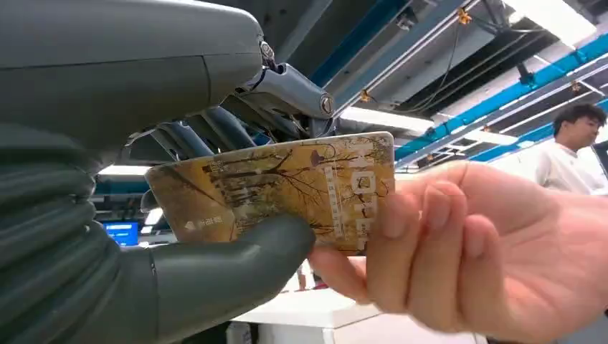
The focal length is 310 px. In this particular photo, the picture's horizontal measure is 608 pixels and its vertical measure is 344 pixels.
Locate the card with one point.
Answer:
(287, 189)

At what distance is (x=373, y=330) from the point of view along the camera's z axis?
266 mm
